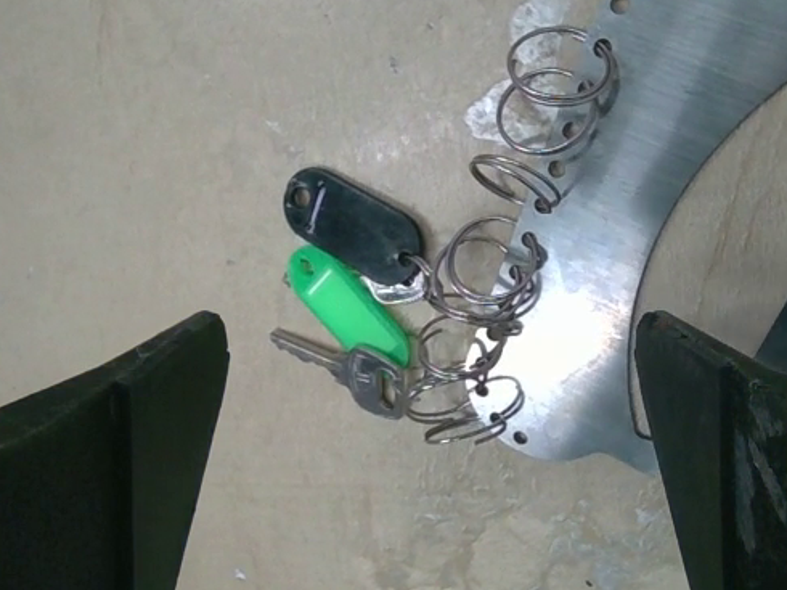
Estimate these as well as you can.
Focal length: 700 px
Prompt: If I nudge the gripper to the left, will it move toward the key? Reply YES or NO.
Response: YES

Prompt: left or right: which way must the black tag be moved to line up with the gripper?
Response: Right

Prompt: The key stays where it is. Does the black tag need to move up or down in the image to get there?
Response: Down

